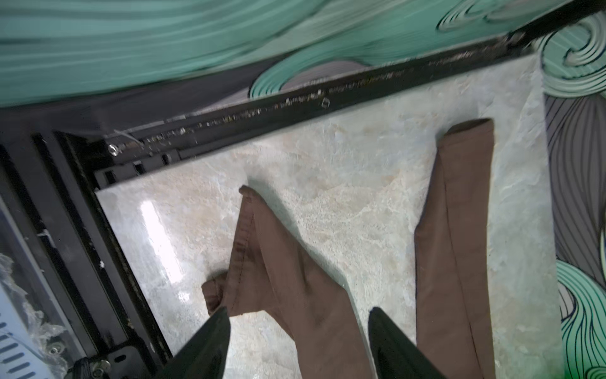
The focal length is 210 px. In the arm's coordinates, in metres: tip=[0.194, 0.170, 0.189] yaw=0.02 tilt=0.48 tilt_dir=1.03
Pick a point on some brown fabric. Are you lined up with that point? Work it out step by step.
Brown fabric: pixel (453, 308)
Spot straight below the gripper: (259, 234)
Gap right in the image ~ 0.347 m
Gap up in the image ~ -0.158 m
Image right, in the arm's axes = (cos(yaw), sin(yaw)) = (cos(0.02), sin(0.02)) = (1.000, 0.020)
Image up, in the arm's axes = (-sin(yaw), cos(yaw)) = (-0.020, 1.000)
Move = gap right * image right + gap up * image up = 0.347 * (1.000, 0.020) + (-0.158) * (-0.020, 1.000) = (0.350, -0.151) m
New position = tip + move = (0.194, 0.170) + (0.350, -0.151) = (0.544, 0.019) m
Length of the move = sqrt(0.350**2 + (-0.151)**2) = 0.381 m
Lined up (within 0.02 m)? 0.381 >= 0.02, so no
